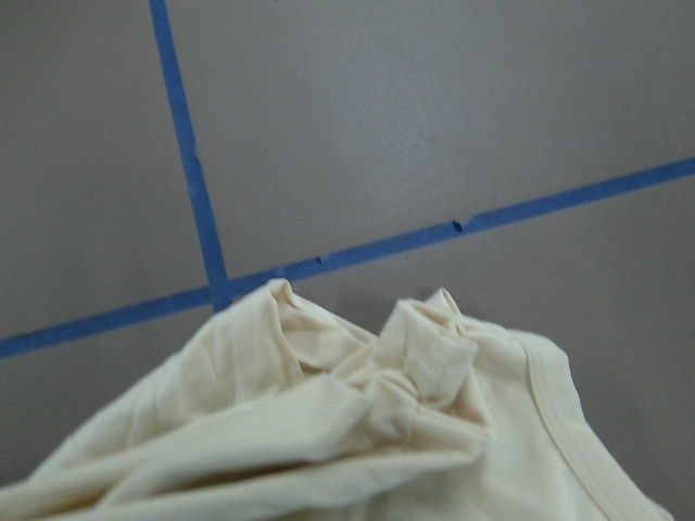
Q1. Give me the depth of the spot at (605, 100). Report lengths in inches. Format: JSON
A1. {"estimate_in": 11.7}

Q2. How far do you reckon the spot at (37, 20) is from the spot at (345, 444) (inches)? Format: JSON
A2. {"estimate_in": 12.7}

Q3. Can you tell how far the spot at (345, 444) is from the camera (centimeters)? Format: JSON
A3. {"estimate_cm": 20.6}

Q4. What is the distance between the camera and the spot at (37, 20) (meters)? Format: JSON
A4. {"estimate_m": 0.318}

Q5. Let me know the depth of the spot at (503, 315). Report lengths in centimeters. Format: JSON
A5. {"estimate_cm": 25.1}

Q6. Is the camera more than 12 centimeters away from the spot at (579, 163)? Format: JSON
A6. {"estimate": true}

